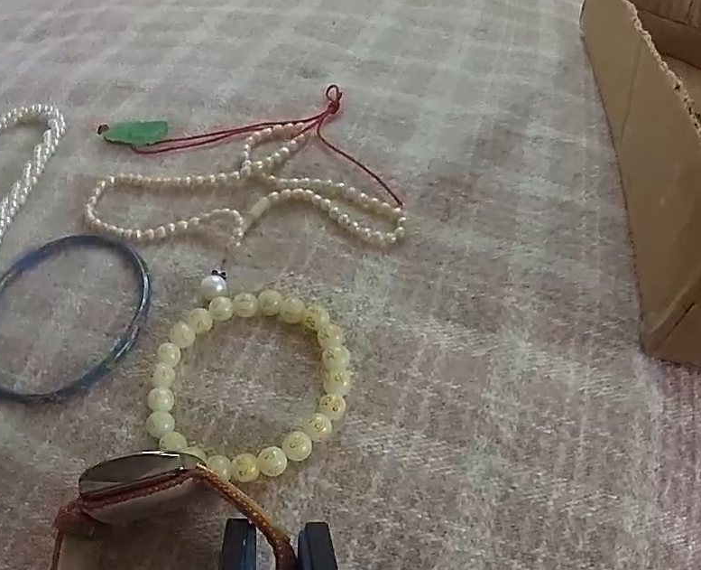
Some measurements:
Relative to the camera, the spot at (247, 19) sits at a depth of thirty centimetres.
Of the spot at (278, 333) and the spot at (283, 195), the one sitting further away is the spot at (283, 195).
Measured from the camera, the spot at (454, 350) is seventeen centimetres away.
The spot at (333, 275) appears at a camera distance of eighteen centimetres.
